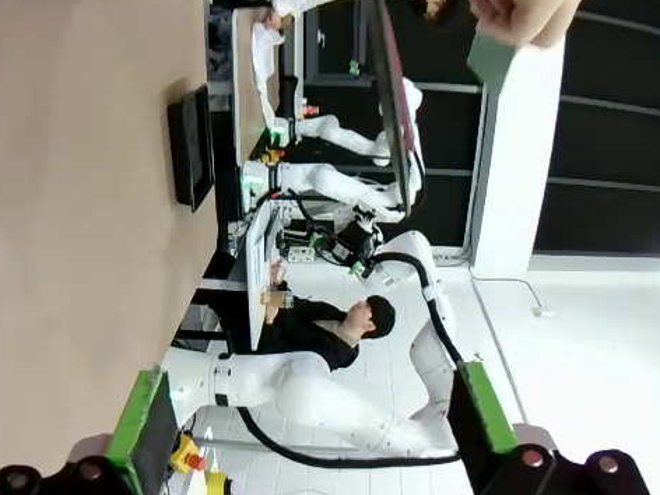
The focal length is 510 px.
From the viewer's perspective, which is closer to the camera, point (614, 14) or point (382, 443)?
point (382, 443)

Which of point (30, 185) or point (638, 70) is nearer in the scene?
point (30, 185)

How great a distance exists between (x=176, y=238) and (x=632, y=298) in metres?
5.185

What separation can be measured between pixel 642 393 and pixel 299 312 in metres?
2.935

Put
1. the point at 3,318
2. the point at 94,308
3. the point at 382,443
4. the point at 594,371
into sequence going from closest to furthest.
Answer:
the point at 3,318 < the point at 94,308 < the point at 382,443 < the point at 594,371

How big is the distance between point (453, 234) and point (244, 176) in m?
3.726

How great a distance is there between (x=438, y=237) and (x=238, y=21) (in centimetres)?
401.6

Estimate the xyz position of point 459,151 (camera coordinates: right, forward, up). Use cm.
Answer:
(128.5, 485.2, 94.3)

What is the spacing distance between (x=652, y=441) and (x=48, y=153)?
4.056 meters

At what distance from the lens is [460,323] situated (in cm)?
442.9

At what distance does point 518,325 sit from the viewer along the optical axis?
14.349 feet

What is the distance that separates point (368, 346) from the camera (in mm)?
4213

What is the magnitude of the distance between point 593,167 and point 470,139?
1.378 m

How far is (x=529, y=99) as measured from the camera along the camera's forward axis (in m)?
4.194

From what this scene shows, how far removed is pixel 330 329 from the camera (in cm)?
278.0

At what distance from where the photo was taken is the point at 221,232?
6.705 feet

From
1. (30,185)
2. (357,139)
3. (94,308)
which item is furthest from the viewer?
(357,139)

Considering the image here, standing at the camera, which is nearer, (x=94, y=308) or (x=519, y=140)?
(x=94, y=308)

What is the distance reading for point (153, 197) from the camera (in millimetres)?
678

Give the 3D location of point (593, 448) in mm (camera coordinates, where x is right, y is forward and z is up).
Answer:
(1884, 3088, -1435)

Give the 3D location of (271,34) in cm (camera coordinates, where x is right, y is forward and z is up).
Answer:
(-27.9, 231.5, 104.0)

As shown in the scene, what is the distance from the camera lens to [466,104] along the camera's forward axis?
4604 mm

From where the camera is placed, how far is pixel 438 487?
124.12 inches
